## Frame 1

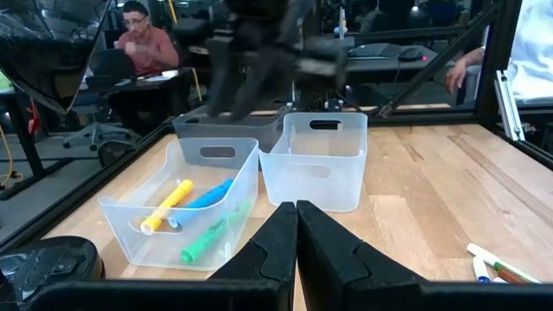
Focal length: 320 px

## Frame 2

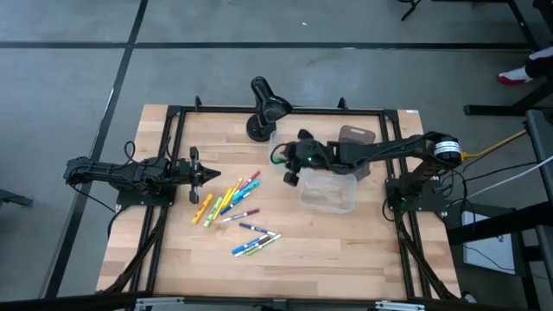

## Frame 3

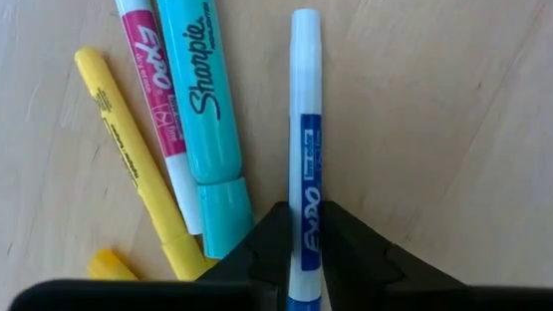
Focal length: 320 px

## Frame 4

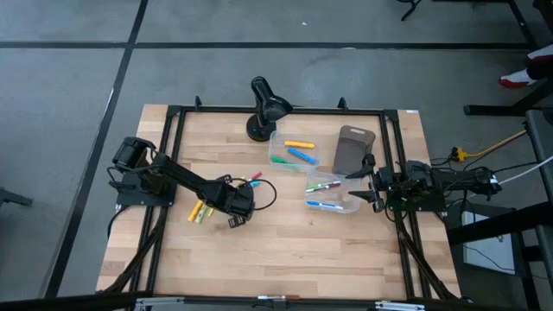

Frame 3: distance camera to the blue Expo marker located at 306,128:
0.096 metres
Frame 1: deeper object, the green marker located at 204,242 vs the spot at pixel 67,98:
the green marker located at 204,242
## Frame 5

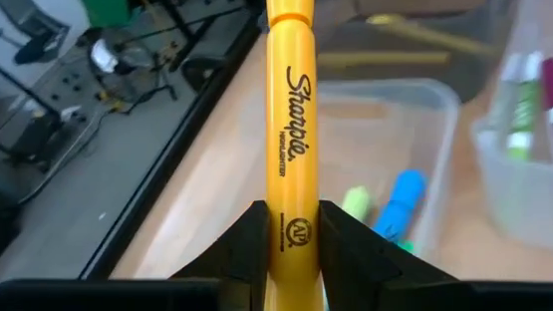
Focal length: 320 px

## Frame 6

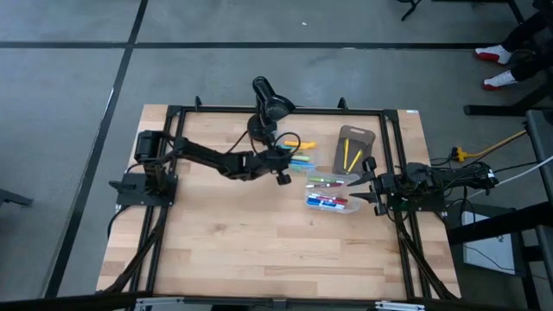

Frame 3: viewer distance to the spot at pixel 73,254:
0.132 metres
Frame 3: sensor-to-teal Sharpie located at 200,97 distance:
0.093 metres
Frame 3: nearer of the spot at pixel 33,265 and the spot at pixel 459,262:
the spot at pixel 459,262
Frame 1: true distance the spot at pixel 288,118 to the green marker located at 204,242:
0.320 metres
